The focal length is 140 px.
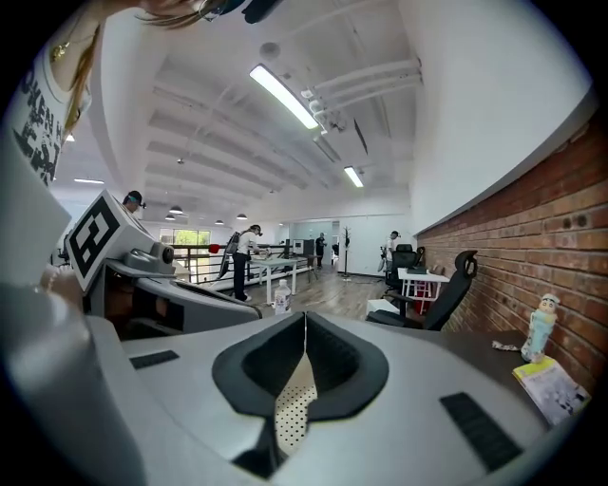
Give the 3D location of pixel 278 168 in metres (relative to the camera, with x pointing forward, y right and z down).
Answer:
(4.589, -0.947, -2.543)

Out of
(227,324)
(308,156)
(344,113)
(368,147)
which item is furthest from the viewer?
(308,156)

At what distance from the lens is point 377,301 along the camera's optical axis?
2008 millimetres

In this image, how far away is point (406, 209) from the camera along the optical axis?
3.98m

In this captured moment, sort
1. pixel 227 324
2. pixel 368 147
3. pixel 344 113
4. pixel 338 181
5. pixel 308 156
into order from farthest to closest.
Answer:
pixel 338 181 → pixel 308 156 → pixel 368 147 → pixel 344 113 → pixel 227 324

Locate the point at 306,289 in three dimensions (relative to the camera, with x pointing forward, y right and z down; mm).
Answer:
(3465, 2, 1167)

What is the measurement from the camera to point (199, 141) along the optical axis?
2.57 meters

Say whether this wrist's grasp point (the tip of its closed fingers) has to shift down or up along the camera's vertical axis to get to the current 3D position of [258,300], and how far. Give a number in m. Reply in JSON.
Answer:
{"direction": "down", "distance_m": 1.099}

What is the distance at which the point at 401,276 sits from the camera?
1557 mm

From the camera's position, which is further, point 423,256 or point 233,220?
point 233,220

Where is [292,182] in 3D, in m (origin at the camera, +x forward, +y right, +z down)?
(5.301, -0.548, -2.301)

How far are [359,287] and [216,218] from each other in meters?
6.08

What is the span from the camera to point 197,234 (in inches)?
208.87

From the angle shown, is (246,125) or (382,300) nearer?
(382,300)

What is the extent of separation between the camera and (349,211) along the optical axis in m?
5.05

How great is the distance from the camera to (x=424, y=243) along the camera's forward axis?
8.806 feet

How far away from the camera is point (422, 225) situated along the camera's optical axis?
2314 millimetres

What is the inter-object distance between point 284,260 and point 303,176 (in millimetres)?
3590

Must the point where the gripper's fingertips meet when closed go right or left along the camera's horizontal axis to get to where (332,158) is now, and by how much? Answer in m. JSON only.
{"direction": "right", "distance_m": 0.524}

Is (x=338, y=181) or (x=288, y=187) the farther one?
(x=288, y=187)

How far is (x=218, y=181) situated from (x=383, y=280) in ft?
22.95

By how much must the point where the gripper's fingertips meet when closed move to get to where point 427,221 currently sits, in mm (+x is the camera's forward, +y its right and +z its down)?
(1819, 1970, -387)

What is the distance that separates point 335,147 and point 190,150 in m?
4.07

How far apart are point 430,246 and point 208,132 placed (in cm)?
532.3

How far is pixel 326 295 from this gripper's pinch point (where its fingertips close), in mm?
3162

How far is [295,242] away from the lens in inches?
172.58

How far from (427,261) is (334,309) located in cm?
201.6
